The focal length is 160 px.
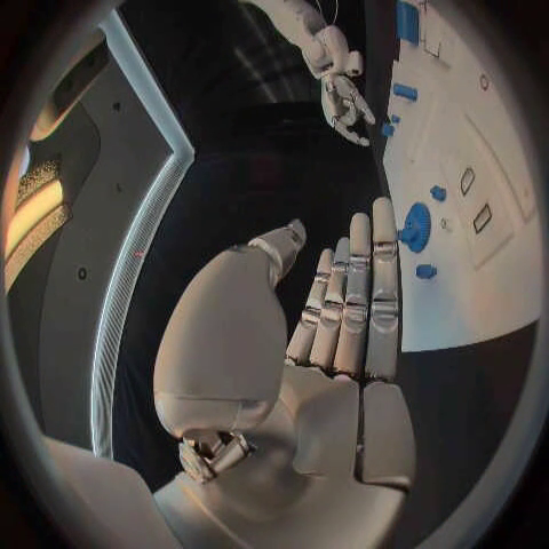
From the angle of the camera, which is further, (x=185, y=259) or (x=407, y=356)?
(x=185, y=259)

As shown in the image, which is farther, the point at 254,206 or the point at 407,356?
the point at 254,206

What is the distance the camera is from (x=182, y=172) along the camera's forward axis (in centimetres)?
151.5

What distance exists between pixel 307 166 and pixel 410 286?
0.90 m

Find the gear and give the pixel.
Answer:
(415, 227)

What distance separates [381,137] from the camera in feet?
1.04

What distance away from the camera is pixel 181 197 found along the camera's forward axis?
1.31m

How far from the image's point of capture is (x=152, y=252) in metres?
1.20

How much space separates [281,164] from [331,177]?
361 millimetres

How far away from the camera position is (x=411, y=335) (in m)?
0.18

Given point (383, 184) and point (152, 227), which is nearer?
point (383, 184)

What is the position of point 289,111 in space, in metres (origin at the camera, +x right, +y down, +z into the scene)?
(0.100, -1.118, 1.039)

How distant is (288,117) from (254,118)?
0.34 m

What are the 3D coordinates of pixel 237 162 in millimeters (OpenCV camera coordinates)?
(-343, -750, 1142)

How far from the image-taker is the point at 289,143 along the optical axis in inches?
40.04

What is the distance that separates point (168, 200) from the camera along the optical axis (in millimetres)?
1382

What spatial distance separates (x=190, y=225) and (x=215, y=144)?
92.6 centimetres

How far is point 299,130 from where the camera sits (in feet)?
3.40
